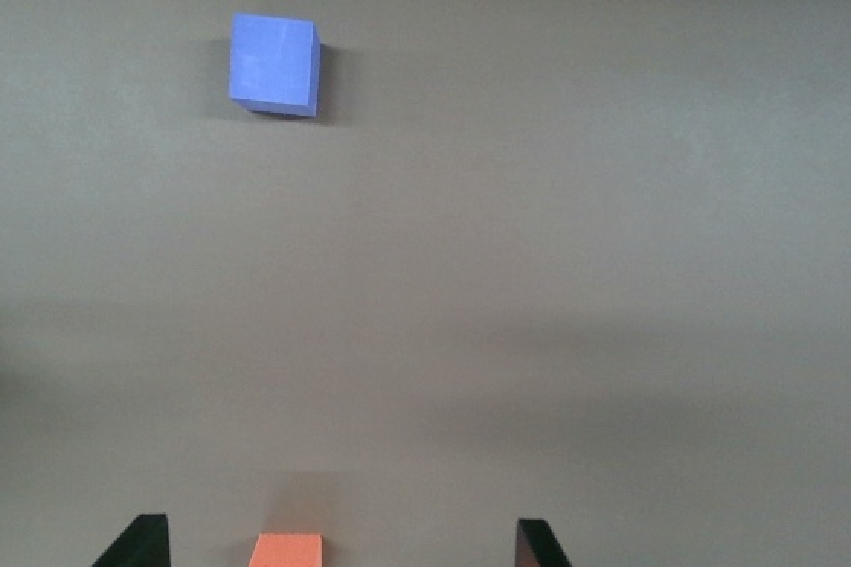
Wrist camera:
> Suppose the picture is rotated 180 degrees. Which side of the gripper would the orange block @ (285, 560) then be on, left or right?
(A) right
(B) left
(A) right
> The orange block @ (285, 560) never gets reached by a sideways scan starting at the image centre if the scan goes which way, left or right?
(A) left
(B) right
(B) right
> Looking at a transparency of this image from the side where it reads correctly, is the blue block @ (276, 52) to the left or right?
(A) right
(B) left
(B) left
